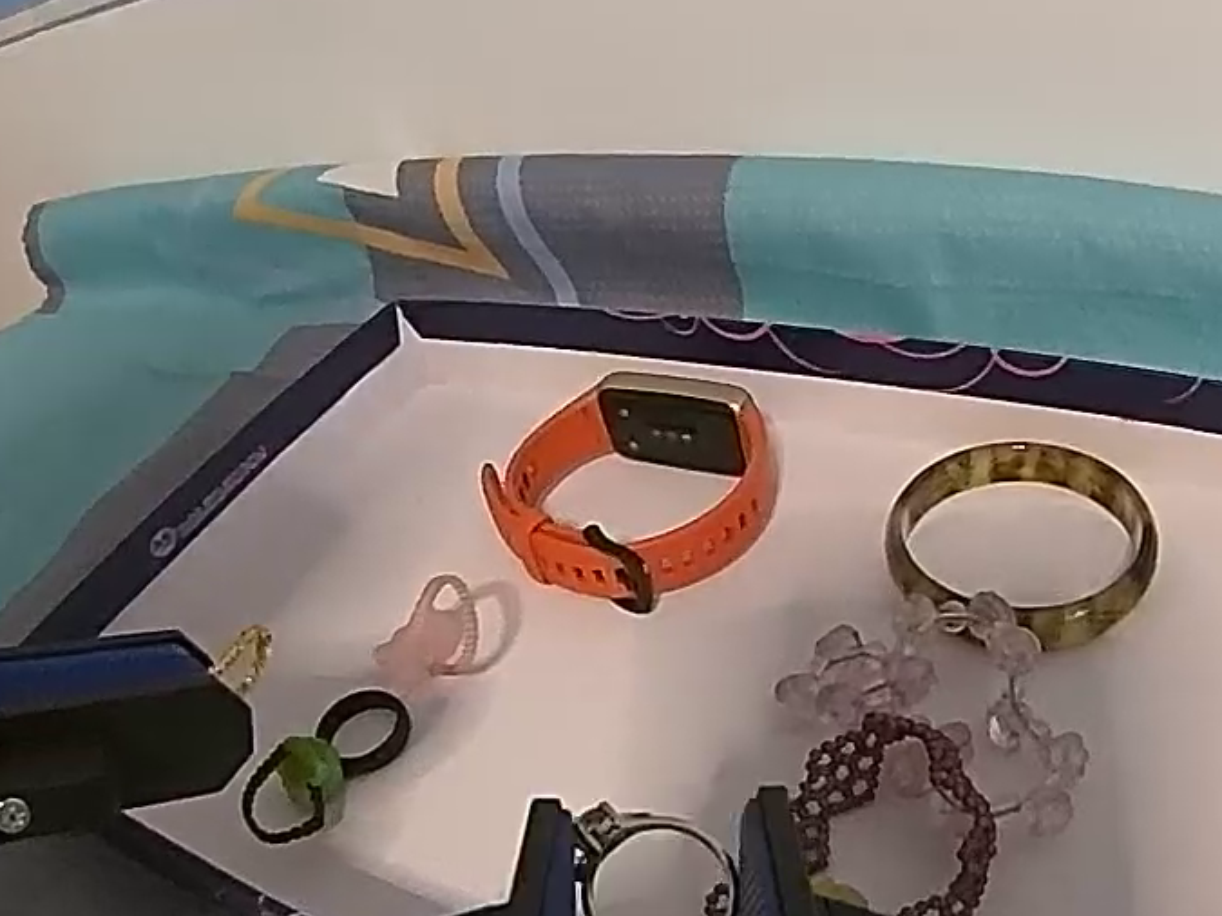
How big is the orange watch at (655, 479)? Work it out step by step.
Physical span ≈ 6.8 cm
Edge pixels: (527, 569), (758, 407)
Apparent span = √((758 − 527)² + (569 − 407)²) = 282 px
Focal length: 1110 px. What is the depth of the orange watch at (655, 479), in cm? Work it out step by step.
Distance from the camera = focal length × physical span ÷ apparent span = 1110 × 6.8 ÷ 282 = 26.8 cm
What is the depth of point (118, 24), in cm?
44.6
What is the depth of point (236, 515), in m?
0.29
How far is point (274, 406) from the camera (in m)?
0.31
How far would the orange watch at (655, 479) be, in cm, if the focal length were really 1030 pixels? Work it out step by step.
Distance from the camera = focal length × physical span ÷ apparent span = 1030 × 6.8 ÷ 282 = 24.8 cm
